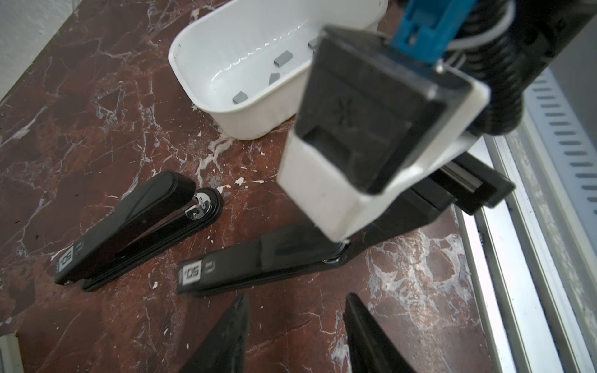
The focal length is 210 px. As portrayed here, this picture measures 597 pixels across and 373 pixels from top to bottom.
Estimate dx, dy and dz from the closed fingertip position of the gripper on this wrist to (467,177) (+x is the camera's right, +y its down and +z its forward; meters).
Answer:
(0.085, -0.054, 0.009)

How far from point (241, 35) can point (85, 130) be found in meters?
0.27

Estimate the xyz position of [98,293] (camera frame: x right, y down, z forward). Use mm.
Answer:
(-204, 103, 214)

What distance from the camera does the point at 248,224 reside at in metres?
0.22

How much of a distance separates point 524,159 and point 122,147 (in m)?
0.47

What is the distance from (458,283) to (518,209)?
0.09 metres

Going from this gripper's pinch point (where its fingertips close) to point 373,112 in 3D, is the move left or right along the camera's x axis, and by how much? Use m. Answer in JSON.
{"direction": "right", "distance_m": 0.016}

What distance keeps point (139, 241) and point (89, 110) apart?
0.26 meters

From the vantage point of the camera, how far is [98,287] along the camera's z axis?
0.21 metres

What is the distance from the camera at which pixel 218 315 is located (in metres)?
0.19

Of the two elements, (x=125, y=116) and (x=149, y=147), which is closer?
(x=149, y=147)

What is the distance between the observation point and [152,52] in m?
0.37

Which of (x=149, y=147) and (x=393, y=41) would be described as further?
(x=149, y=147)

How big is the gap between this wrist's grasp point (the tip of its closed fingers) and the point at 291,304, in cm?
10.3

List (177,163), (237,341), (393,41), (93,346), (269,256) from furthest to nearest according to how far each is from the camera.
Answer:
(177,163)
(93,346)
(269,256)
(237,341)
(393,41)

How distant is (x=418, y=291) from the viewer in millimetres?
176

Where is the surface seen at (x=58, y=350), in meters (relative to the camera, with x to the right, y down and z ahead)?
(-0.225, 0.146, 0.197)

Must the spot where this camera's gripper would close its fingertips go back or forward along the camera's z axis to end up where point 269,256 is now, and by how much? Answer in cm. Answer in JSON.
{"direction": "forward", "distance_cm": 5.8}

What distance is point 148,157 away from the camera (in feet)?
0.91

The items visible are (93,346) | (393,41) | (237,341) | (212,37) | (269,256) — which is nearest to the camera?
(393,41)

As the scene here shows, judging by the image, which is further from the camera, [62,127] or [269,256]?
[62,127]

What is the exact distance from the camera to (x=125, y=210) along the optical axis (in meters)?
0.18

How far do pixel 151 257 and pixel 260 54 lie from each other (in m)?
0.29

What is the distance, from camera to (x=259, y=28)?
32.4 cm

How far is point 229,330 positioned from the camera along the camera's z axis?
0.07 m

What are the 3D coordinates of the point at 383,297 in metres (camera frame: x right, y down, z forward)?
(0.073, 0.089, 0.177)

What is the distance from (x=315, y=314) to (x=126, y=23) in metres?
0.61
